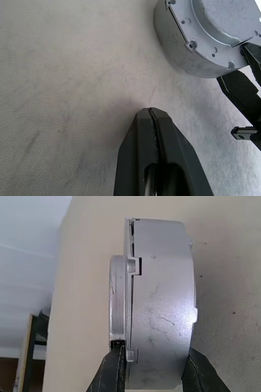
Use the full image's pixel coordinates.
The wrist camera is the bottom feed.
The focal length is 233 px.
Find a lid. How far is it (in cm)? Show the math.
Pixel: (117, 296)
Opposite edges: (153, 220), (153, 388)
Size in the image = 388 - 220 = 168 px
Real size: about 7.1 cm
Depth = focal length * real size / size in the image = 233 * 7.1 / 168 = 9.8 cm
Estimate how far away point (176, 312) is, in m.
0.082
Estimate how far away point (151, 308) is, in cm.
8.3
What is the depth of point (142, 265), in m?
0.084
